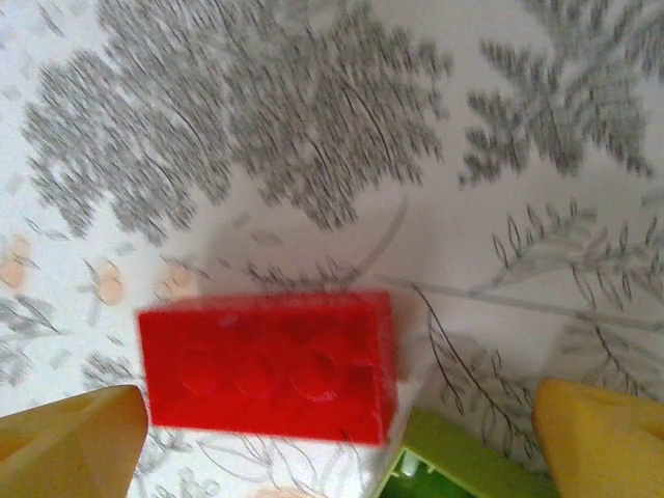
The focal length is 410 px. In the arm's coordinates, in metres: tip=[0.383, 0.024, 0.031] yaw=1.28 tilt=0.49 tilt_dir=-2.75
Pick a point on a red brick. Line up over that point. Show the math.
Red brick: pixel (270, 363)
Going straight down, the gripper lands at: (340, 403)
Gap right in the picture ≈ -0.015 m
Gap up in the picture ≈ 0.009 m
Picture right, in the arm's axes = (cos(yaw), sin(yaw)) = (cos(1.28), sin(1.28)) = (0.287, 0.958)
Picture up, in the arm's axes = (-sin(yaw), cos(yaw)) = (-0.958, 0.287)
Move = gap right × picture right + gap up × picture up = -0.015 × (0.287, 0.958) + 0.009 × (-0.958, 0.287) = (-0.013, -0.012) m
Goal = tip + move = (0.383, 0.024) + (-0.013, -0.012) = (0.370, 0.012) m
Distance to move = √((-0.013)² + (-0.012)²) = 0.018 m
Lined up before moving (within 0.02 m)? 0.018 < 0.02, so yes
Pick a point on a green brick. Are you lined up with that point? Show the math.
Green brick: pixel (457, 467)
Going straight down, the gripper lands at: (340, 403)
Gap right in the picture ≈ 0.026 m
Gap up in the picture ≈ -0.013 m
Picture right, in the arm's axes = (cos(yaw), sin(yaw)) = (cos(1.28), sin(1.28)) = (0.287, 0.958)
Picture up, in the arm's axes = (-sin(yaw), cos(yaw)) = (-0.958, 0.287)
Move = gap right × picture right + gap up × picture up = 0.026 × (0.287, 0.958) + (-0.013) × (-0.958, 0.287) = (0.020, 0.021) m
Goal = tip + move = (0.383, 0.024) + (0.020, 0.021) = (0.403, 0.045) m
Distance to move = √(0.020² + 0.021²) = 0.029 m
Lined up (within 0.02 m)? 0.029 ≥ 0.02, so no
